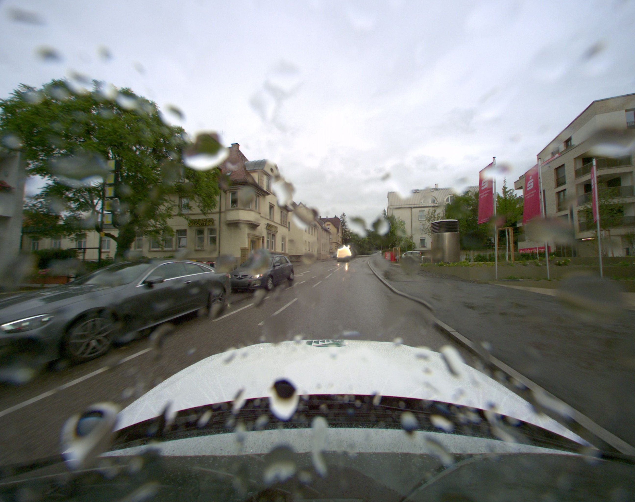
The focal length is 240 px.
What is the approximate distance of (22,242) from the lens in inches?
478

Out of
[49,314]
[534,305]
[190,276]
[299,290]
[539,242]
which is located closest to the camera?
[49,314]

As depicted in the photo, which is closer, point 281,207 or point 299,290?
point 299,290

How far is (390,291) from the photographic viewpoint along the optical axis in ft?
29.9

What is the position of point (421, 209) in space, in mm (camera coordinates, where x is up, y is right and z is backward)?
(8070, 20476, -48742)

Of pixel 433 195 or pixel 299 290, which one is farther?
pixel 433 195

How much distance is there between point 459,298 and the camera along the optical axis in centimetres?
725

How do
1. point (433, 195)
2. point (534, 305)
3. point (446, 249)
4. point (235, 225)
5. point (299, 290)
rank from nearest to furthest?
1. point (534, 305)
2. point (299, 290)
3. point (446, 249)
4. point (235, 225)
5. point (433, 195)

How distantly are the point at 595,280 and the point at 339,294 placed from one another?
12.2m

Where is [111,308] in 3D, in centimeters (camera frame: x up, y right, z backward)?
(-92, -330, -373)

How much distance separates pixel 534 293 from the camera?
26.8ft

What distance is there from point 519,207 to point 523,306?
10.8 meters

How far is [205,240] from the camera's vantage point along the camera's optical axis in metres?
23.0

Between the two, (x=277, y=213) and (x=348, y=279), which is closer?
(x=348, y=279)

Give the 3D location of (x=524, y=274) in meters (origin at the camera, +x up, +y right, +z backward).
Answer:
(-1.23, 10.35, -12.14)

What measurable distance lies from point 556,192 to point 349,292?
3430 cm

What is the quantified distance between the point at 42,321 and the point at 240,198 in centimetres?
1997

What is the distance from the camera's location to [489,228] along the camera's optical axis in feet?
128

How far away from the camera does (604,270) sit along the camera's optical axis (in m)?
12.2

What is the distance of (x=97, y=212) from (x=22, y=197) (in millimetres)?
3902

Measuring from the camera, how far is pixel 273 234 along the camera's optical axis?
2835cm

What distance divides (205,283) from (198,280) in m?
0.19

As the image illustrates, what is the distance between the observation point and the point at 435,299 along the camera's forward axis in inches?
283
